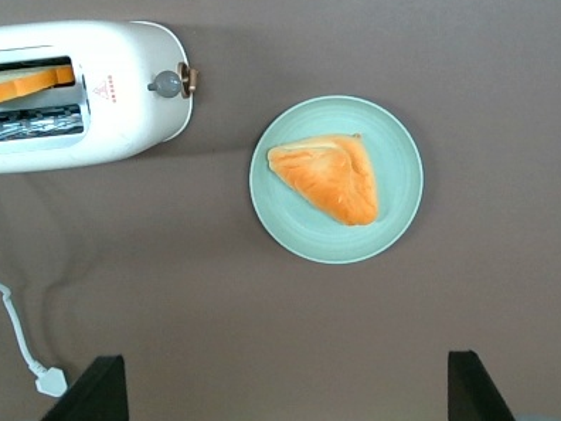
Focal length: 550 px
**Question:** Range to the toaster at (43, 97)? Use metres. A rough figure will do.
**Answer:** roughly 0.49 m

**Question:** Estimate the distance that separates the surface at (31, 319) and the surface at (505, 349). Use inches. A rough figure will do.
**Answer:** roughly 24 in

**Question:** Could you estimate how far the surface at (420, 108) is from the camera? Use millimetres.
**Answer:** roughly 614 mm

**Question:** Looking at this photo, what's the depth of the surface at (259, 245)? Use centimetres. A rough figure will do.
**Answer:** roughly 68 cm

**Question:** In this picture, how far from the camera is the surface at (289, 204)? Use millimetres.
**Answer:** roughly 655 mm

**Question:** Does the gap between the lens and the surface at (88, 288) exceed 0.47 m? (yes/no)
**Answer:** yes

